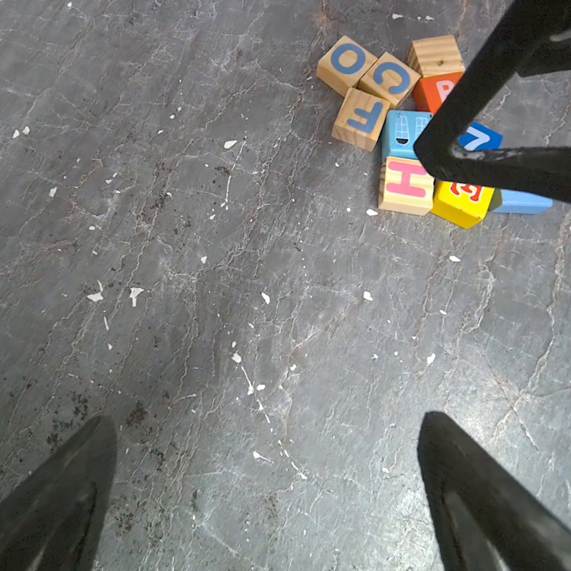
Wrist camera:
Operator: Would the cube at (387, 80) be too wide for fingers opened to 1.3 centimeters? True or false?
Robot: true
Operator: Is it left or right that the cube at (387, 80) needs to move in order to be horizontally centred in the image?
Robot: left
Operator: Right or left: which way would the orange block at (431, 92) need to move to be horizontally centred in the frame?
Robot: left
